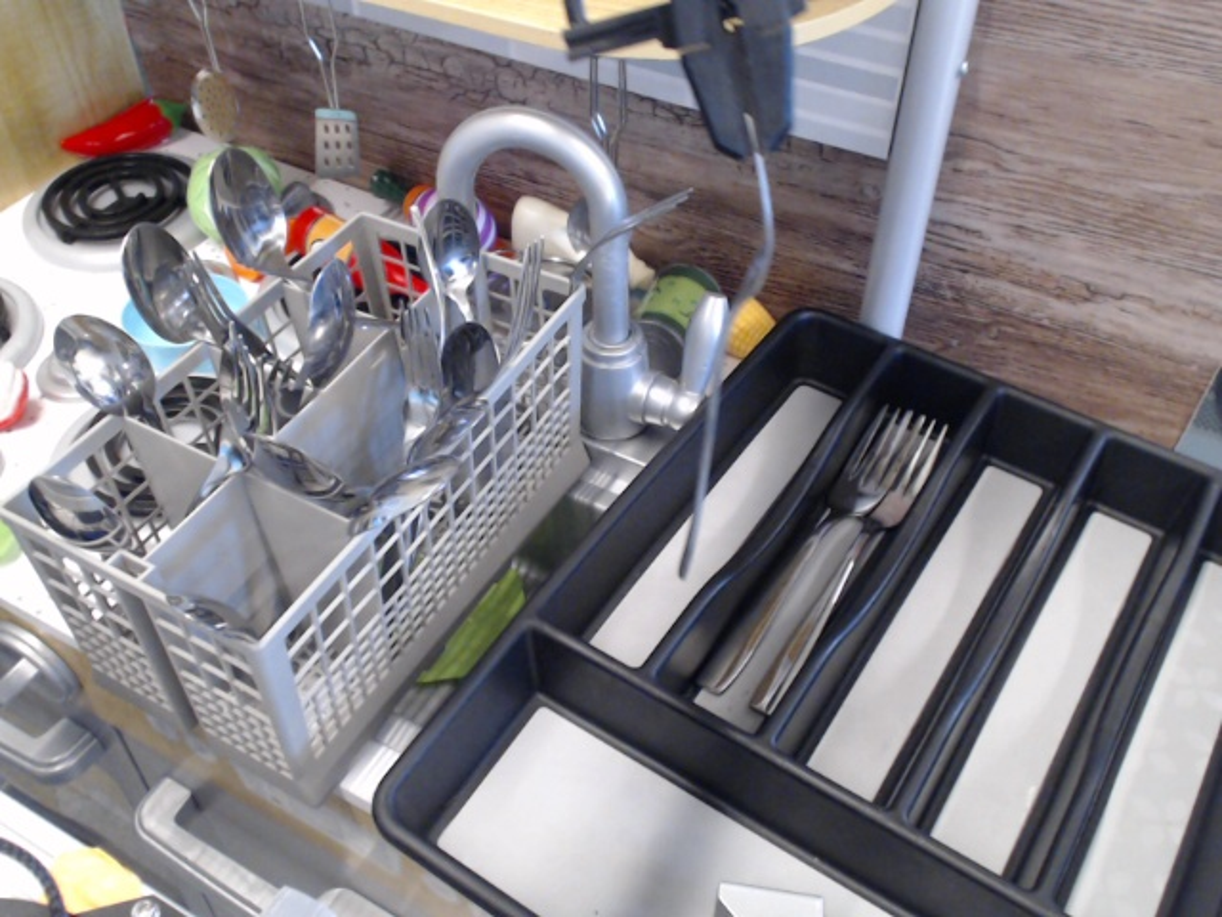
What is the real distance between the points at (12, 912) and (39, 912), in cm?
0.6
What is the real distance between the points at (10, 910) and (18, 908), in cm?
0.2
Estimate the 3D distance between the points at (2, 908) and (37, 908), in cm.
0.7
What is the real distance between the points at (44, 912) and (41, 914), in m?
0.001
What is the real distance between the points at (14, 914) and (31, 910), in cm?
0.4
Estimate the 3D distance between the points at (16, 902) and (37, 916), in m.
0.006
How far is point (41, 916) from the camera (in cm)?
25.2
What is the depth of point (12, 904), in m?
0.254
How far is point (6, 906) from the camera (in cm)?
25.3
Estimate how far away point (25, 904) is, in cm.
25.4
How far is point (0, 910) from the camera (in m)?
0.253
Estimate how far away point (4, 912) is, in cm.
25.2
